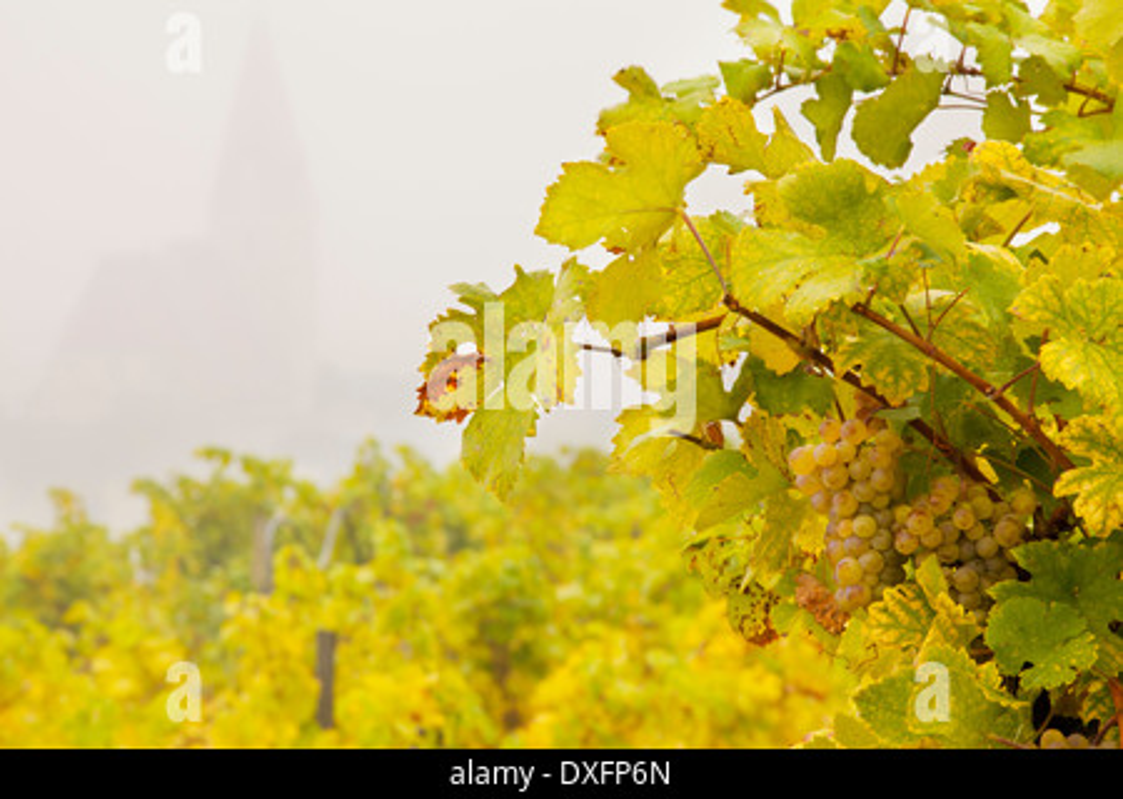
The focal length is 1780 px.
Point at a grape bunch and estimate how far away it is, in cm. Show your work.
Pixel: (899, 523)
Edge pixels: (789, 463), (1014, 570)
Size in the image = √((1014 − 789)² + (570 − 463)²) = 249 px
Actual size ≈ 16.3 cm
Distance = focal length × actual size / size in the image = 1780 × 16.3 / 249 = 116.5 cm
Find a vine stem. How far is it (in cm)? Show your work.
Pixel: (862, 388)
Edge pixels: (727, 295), (989, 480)
Size in the image = √((989 − 727)² + (480 − 295)²) = 321 px
Actual size ≈ 21.2 cm
Distance = focal length × actual size / size in the image = 1780 × 21.2 / 321 = 117.6 cm
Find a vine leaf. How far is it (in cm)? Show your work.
Pixel: (622, 188)
Edge pixels: (545, 238), (692, 143)
Size in the image = √((692 − 545)² + (238 − 143)²) = 175 px
Actual size ≈ 10.9 cm
Distance = focal length × actual size / size in the image = 1780 × 10.9 / 175 = 110.9 cm
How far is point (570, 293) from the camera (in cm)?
110.1
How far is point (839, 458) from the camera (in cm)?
116.1
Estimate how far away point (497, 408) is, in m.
1.111
